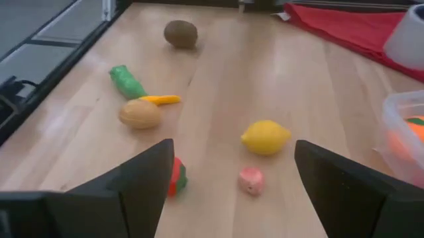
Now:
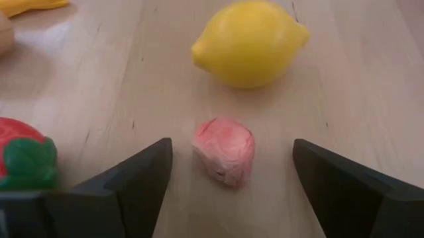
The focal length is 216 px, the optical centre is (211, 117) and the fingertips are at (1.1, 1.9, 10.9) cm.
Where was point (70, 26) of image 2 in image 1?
[180, 113]
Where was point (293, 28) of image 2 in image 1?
[283, 132]
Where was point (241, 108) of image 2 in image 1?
[260, 163]
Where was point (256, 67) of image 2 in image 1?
[267, 147]
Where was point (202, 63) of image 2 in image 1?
[245, 143]
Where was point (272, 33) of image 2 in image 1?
[274, 135]
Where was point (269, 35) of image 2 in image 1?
[273, 136]
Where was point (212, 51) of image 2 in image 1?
[250, 139]
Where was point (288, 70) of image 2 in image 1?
[282, 147]
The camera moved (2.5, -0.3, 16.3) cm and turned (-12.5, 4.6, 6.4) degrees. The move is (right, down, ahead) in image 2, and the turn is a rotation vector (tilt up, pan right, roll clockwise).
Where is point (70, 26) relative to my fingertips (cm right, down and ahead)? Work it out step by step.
In image 1: (180, 113)
Lens distortion: small
With the camera's turn undone = (180, 113) rotated by (12.5, -4.6, -6.4) degrees = (158, 69)
Disparity in x = 158 - 70 = 88 px
Pixels from centre = 158 - 211 = -53 px
Depth = (focal length * move right - pixels from centre * move ahead) / disparity = (216 * 2.5 - (-53) * 16.3) / 88 = (540 - (-863.9)) / 88 = 1403.9 / 88 = 16.0 cm
Right of the camera ~ -10.6 cm
Down from the camera ~ -6.8 cm
Offset = (right, down, depth) - fingertips = (-10.6, -6.8, 16.0) - (1.1, 1.9, 10.9) = (-11.7, -8.7, 5.1) cm
Between the fingers? no
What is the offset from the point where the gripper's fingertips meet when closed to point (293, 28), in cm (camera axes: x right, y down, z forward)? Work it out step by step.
In image 1: (283, 132)
Lens distortion: small
With the camera's turn undone = (283, 132) rotated by (12.5, -4.6, -6.4) degrees = (264, 78)
Disparity in y = 78 - 28 = 50 px
Pixels from centre = 78 - 117 = -39 px
Depth = (focal length * move down - pixels from centre * move ahead) / disparity = (216 * (-0.3) - (-39) * 16.3) / 50 = (-64.8 - (-635.7)) / 50 = 570.9 / 50 = 11.4 cm
Right of the camera = (x - centre x) * depth / focal length = (293 - 211) * 11.4 / 216 = 4.3 cm
Down from the camera = (y - centre y) * depth / focal length = (28 - 117) * 11.4 / 216 = -4.7 cm
Offset = (right, down, depth) - fingertips = (4.3, -4.7, 11.4) - (1.1, 1.9, 10.9) = (3.2, -6.6, 0.5) cm
Between the fingers? no
